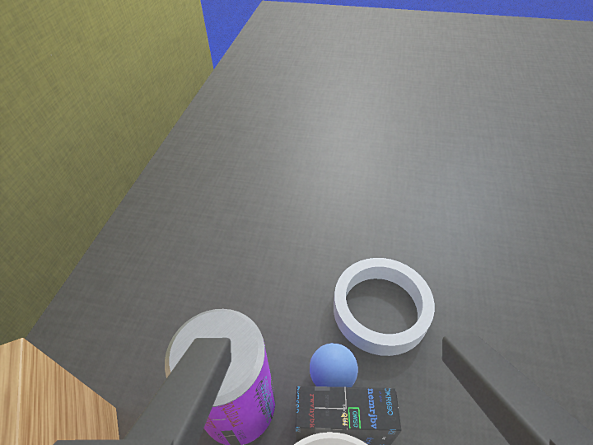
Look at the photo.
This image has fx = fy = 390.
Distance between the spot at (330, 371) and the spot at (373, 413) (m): 0.048 metres
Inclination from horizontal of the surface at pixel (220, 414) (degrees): 90°
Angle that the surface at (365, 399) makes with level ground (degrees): 0°
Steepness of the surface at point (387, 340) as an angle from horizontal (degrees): 1°
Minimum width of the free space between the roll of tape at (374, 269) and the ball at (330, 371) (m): 0.017 metres
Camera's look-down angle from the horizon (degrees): 49°
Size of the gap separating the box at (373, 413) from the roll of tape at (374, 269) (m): 0.047 metres
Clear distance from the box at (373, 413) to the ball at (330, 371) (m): 0.004 metres
